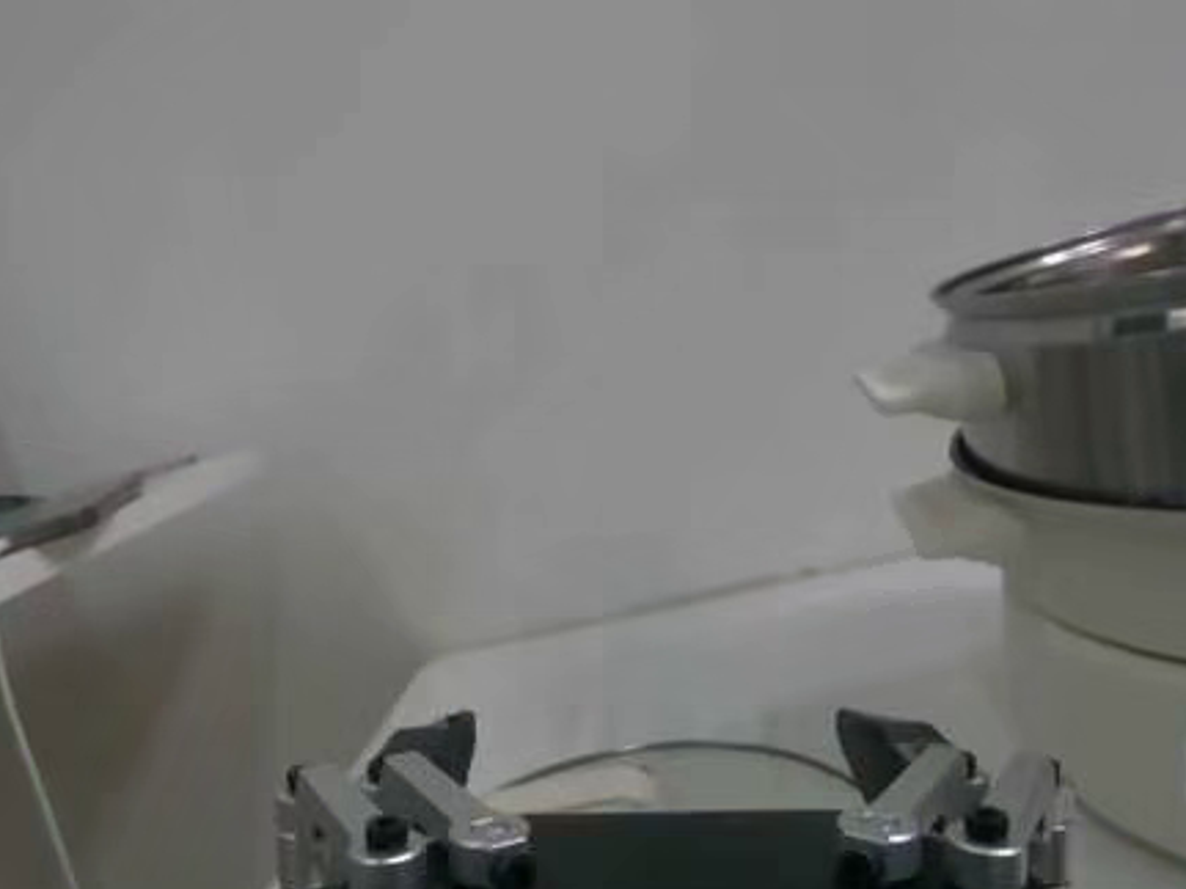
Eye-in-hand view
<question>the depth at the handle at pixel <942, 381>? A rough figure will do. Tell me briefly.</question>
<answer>Maybe 34 cm.</answer>
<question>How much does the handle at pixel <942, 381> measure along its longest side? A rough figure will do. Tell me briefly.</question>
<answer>Looks like 6 cm.</answer>
